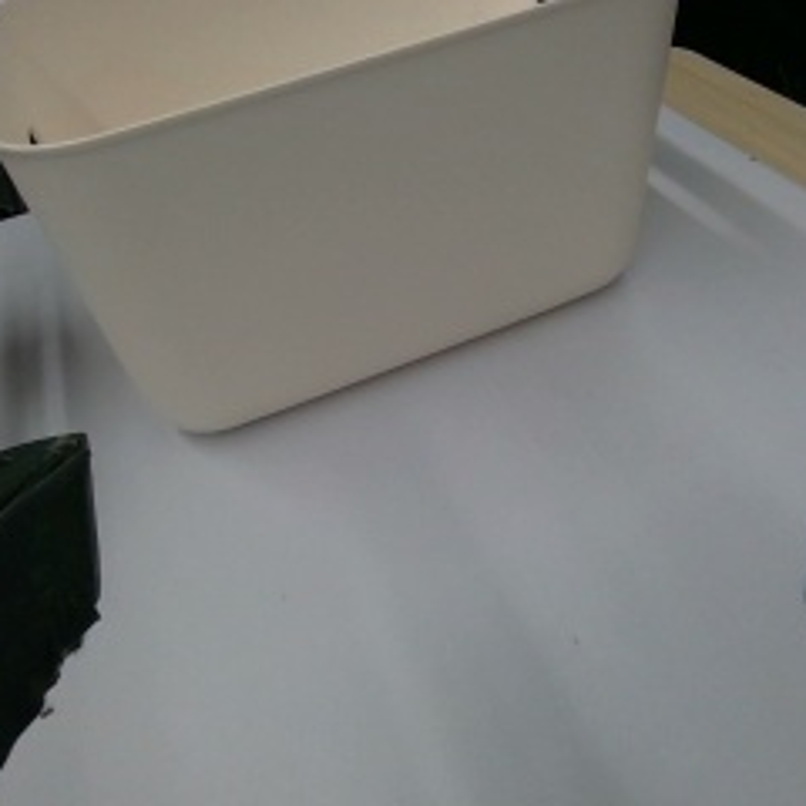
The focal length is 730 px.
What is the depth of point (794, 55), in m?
0.936
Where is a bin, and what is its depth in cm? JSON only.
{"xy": [374, 216], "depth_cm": 27.0}
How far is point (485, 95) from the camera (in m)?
0.253
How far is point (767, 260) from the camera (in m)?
0.350
